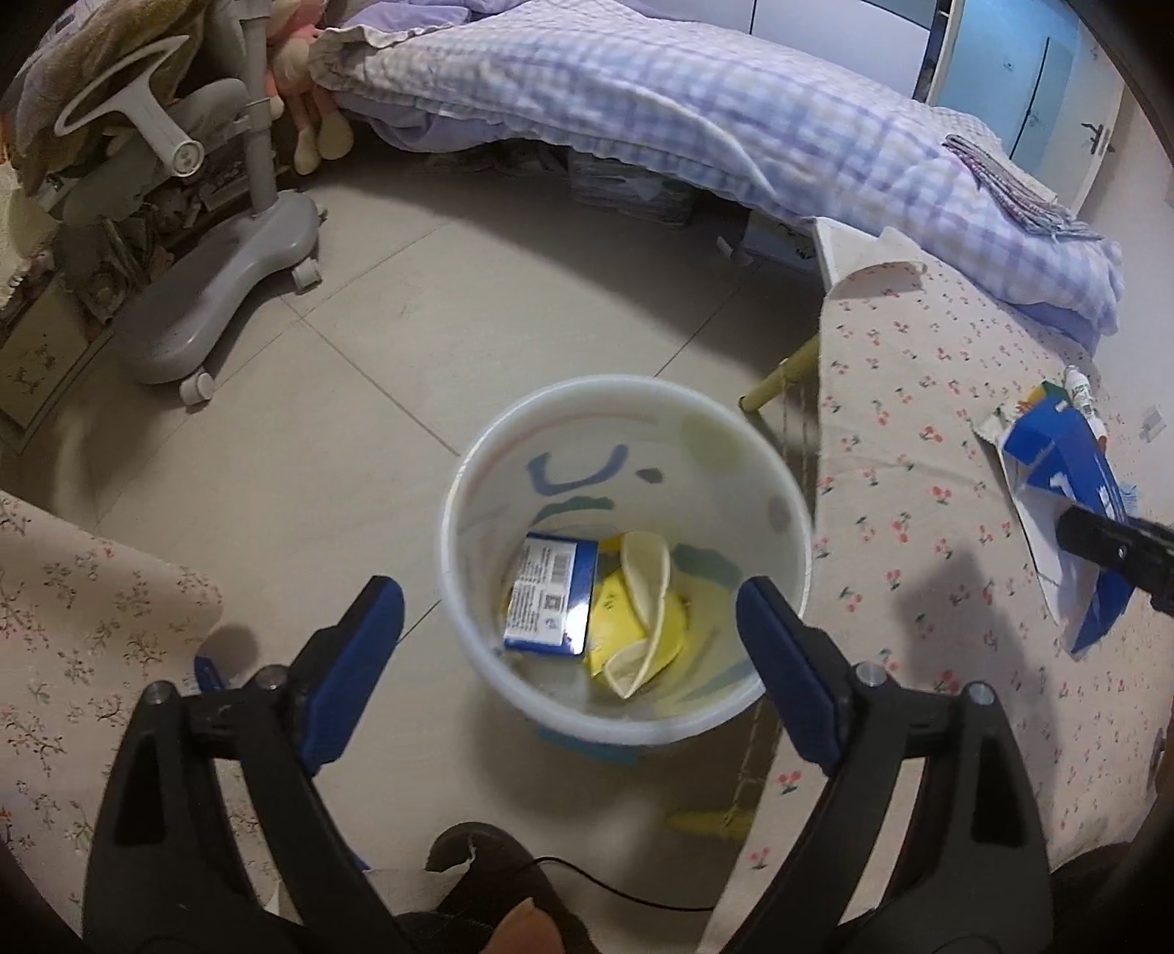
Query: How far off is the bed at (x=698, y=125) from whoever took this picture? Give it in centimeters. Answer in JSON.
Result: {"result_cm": 45.4}
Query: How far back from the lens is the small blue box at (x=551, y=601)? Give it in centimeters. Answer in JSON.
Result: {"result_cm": 30.7}
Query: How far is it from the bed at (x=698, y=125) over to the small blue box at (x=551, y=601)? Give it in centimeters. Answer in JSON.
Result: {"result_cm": 58.8}
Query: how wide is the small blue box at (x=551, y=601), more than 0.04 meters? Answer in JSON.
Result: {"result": true}
